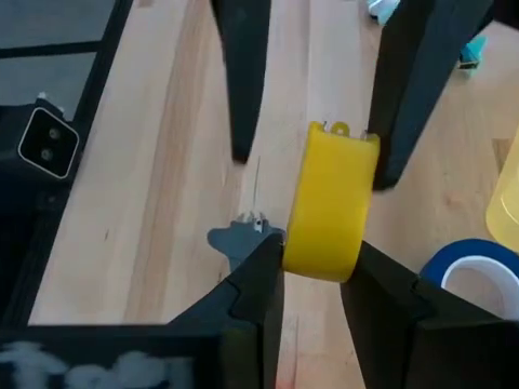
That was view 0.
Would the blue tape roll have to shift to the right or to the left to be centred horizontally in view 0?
left
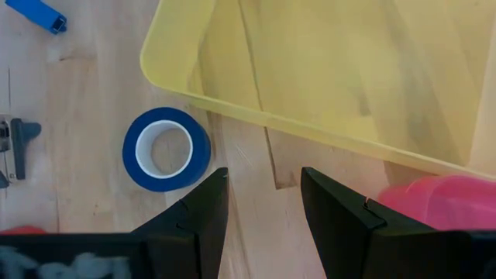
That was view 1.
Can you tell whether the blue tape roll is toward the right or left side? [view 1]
left
